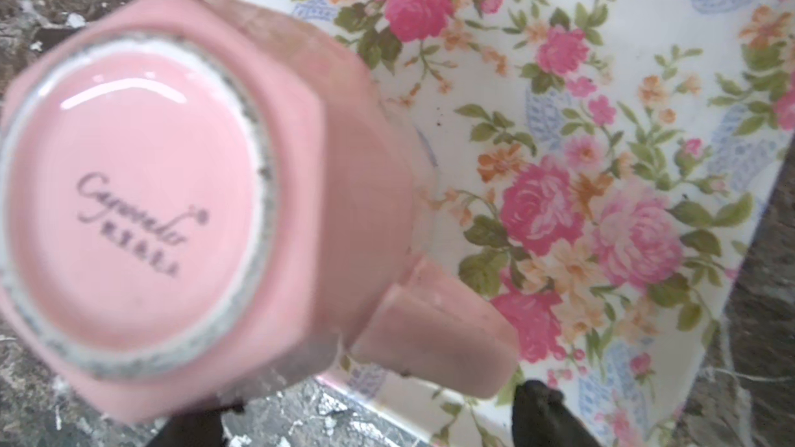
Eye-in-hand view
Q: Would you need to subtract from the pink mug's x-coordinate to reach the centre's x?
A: No
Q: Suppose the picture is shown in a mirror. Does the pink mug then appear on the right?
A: Yes
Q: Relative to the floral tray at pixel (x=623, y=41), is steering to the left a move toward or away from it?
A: Away from
